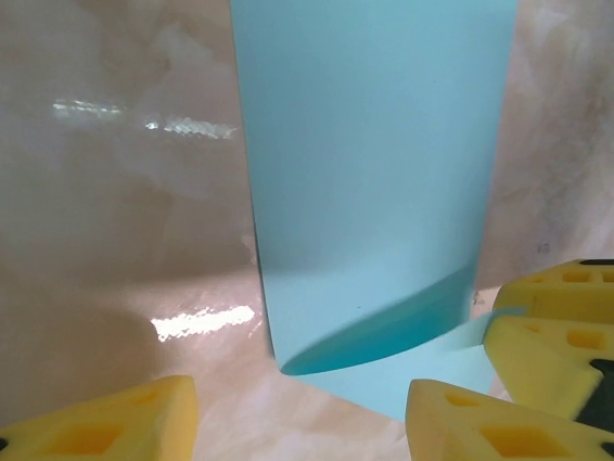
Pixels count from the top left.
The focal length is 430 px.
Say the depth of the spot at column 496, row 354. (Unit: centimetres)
Estimated at 13.3 cm.

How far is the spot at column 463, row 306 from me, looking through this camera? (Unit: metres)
Around 0.178 m.

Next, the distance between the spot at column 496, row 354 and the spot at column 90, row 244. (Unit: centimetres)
Best guess: 11.9 cm.

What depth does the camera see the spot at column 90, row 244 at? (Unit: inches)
3.2 in from the camera.

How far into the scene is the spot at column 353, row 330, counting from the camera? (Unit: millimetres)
Roughly 138 mm from the viewpoint.

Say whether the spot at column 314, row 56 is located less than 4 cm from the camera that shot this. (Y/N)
N

